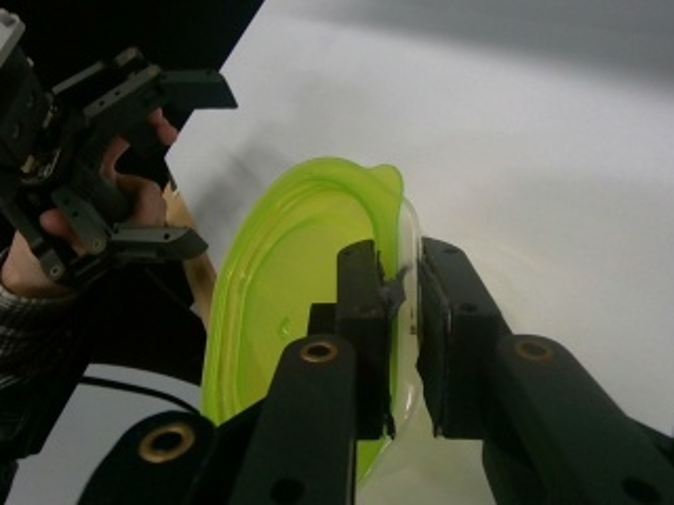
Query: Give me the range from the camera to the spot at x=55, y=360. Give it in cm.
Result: about 40.5 cm
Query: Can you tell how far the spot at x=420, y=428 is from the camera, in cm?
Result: about 16.8 cm
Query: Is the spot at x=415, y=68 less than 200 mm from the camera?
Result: no
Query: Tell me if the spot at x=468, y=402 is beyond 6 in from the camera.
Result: no
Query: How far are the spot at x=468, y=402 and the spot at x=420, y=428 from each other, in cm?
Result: about 10.1 cm
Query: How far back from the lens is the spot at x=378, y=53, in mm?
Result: about 277 mm
